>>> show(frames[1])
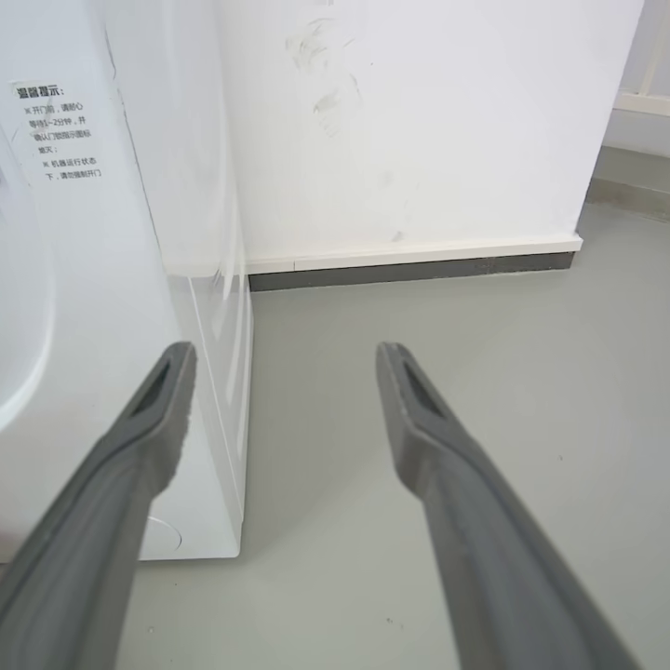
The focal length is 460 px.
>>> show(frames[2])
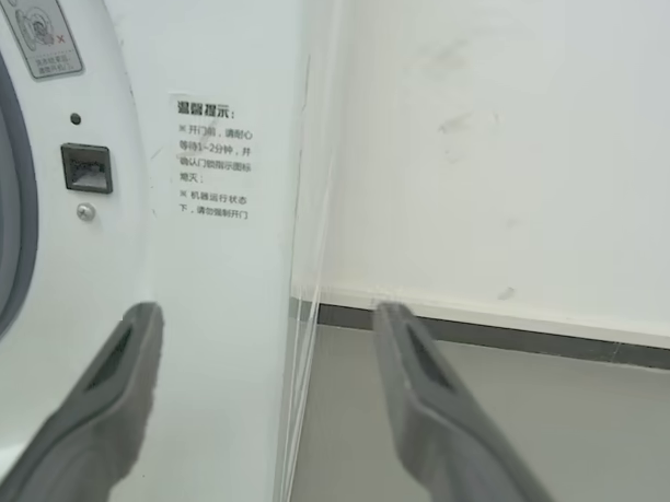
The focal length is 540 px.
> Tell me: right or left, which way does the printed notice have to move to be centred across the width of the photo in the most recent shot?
right
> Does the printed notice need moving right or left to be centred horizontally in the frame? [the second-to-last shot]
right
